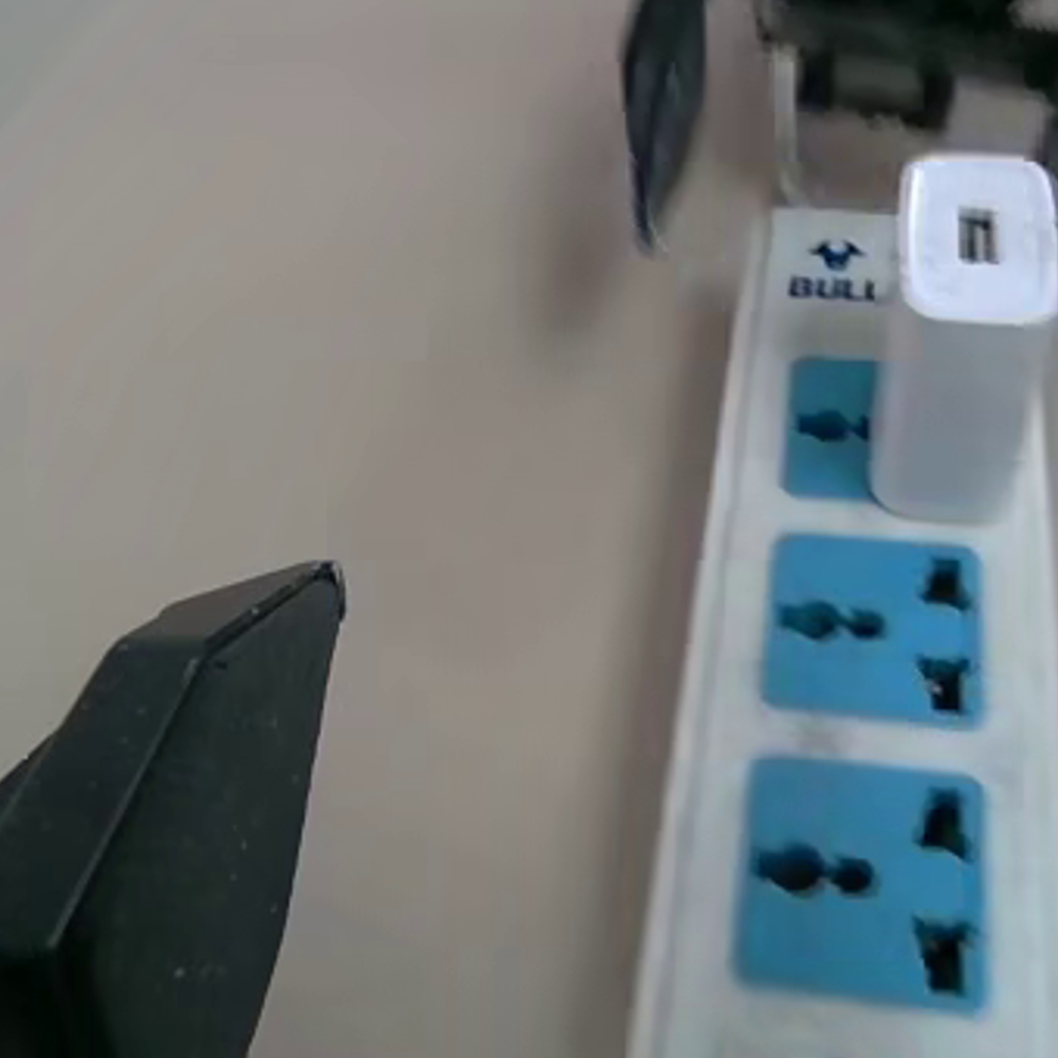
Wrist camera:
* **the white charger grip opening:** 0.023 m
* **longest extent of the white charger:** 0.059 m
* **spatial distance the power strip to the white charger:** 0.072 m
